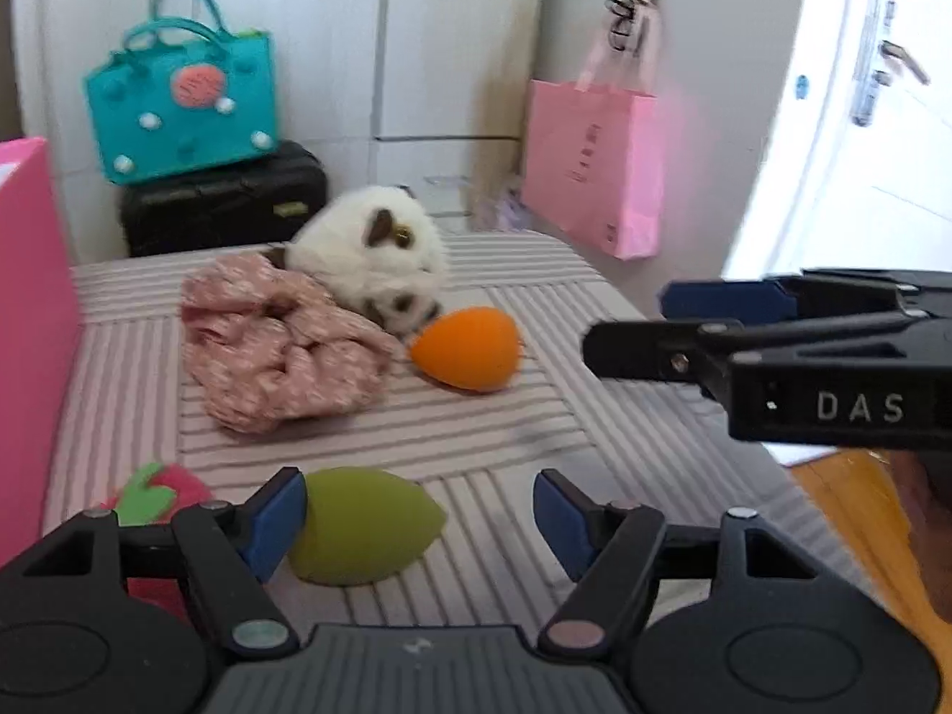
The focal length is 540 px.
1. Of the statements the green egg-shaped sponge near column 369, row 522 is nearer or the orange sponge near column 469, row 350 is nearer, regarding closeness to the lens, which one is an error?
the orange sponge is nearer
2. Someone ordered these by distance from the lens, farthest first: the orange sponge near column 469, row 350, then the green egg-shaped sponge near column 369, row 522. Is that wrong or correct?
correct
